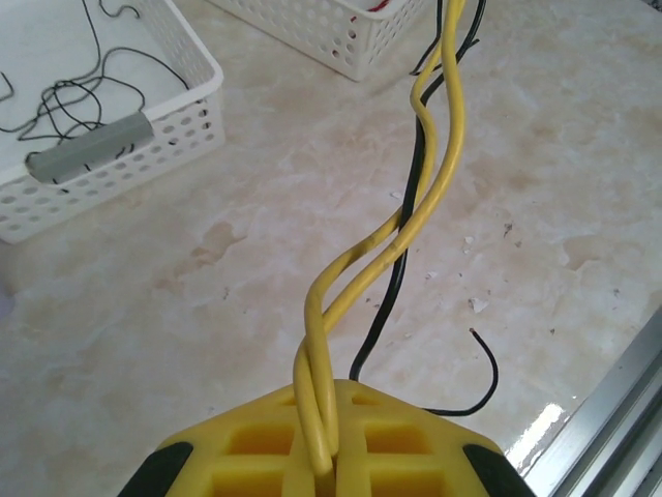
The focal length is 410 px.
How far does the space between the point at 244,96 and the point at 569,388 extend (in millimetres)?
373

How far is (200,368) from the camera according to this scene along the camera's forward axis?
0.290 metres

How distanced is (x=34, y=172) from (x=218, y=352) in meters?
0.168

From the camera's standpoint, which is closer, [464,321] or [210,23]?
[464,321]

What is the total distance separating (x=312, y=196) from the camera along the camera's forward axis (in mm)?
353

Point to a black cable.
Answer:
[392,290]

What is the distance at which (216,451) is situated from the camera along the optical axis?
2.45 inches

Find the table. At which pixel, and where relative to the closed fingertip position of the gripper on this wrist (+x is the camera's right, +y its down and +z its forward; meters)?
(208, 311), offset (-0.088, 0.010, 0.213)

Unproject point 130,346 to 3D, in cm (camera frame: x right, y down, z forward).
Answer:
(-14.0, 6.8, 29.3)

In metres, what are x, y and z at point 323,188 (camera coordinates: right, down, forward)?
(-0.001, -0.055, 0.357)

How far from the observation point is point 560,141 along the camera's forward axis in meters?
0.397

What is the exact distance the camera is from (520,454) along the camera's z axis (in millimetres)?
281

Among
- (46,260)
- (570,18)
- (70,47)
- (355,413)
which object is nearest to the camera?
(355,413)

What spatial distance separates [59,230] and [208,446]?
0.329m

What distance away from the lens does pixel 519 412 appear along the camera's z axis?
0.292m

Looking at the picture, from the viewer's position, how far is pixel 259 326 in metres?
0.305

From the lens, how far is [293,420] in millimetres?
72

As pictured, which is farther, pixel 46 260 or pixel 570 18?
pixel 570 18

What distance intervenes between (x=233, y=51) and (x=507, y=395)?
40.3 centimetres
